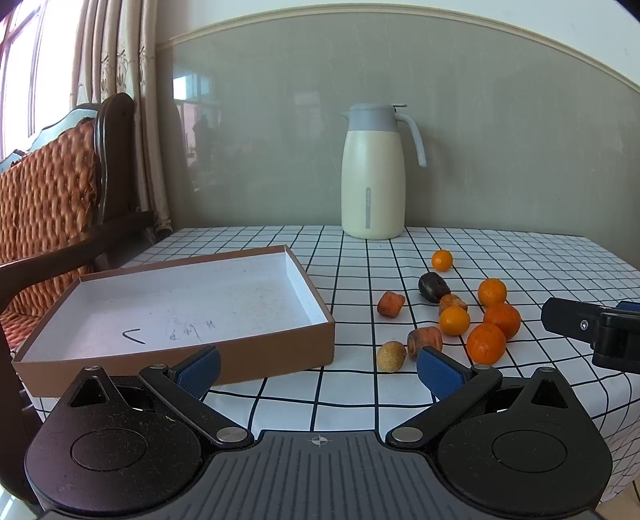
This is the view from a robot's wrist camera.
point (456, 209) depth estimate ... 671 mm.
measured depth of the counter at (520, 256) ... 492 mm.
camera range to the brown box at (279, 352) ... 241 mm.
the fruits at (454, 320) distance from viewpoint ... 284 mm.
point (247, 376) camera distance ... 243 mm.
point (360, 382)-point (397, 247) closer to camera ... Point (360, 382).
depth reading for point (89, 388) ... 69 mm.
farther target (point (277, 49), point (147, 164)) ... Point (147, 164).
